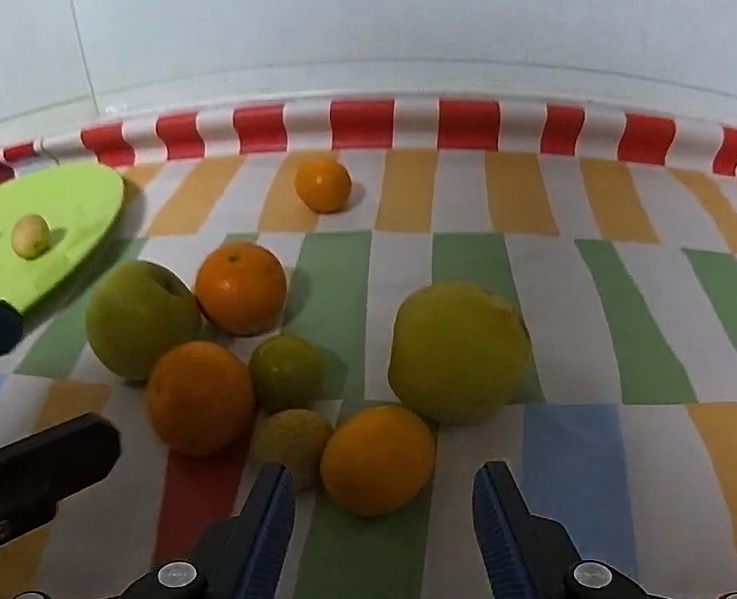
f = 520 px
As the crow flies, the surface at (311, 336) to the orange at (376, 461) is 0.088 m.
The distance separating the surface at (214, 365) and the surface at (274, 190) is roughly 0.185 m.
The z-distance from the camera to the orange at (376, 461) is 0.149 m.
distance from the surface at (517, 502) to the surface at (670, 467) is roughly 0.106 m
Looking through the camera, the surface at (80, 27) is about 0.333 m away.
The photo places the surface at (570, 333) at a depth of 0.218 m.
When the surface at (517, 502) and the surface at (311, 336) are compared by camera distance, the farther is the surface at (311, 336).
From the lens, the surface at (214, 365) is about 0.170 m away.
